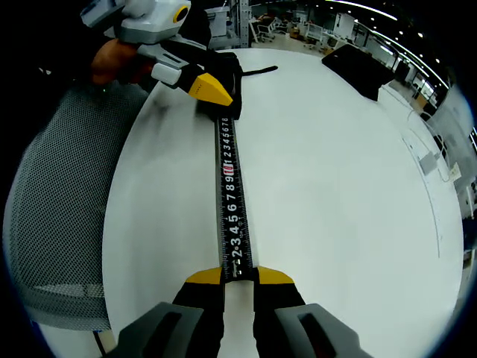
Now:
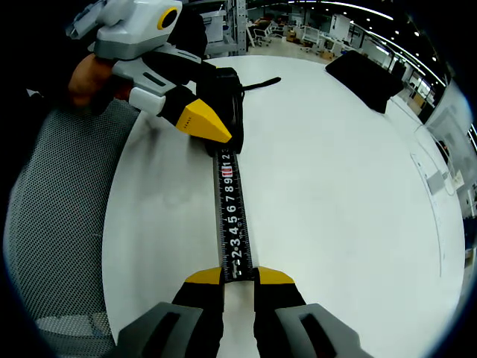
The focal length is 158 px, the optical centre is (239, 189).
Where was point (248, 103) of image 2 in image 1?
[247, 89]
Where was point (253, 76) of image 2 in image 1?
[253, 64]
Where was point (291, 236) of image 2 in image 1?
[282, 188]
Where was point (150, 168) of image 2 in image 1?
[158, 135]
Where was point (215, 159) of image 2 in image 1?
[217, 125]
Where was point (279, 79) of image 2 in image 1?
[276, 67]
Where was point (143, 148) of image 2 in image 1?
[152, 122]
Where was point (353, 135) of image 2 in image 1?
[343, 115]
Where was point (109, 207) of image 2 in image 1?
[118, 170]
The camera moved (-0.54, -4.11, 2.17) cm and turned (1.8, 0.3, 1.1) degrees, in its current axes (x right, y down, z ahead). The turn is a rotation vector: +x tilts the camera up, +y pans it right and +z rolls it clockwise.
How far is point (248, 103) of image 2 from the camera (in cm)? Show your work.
Match in image 1: (247, 89)
Lens distortion: too large to triangulate
Estimated depth ≈ 22.5 cm
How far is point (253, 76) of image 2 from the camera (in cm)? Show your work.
Match in image 1: (253, 64)
Lens distortion: too large to triangulate
Estimated depth ≈ 27.5 cm
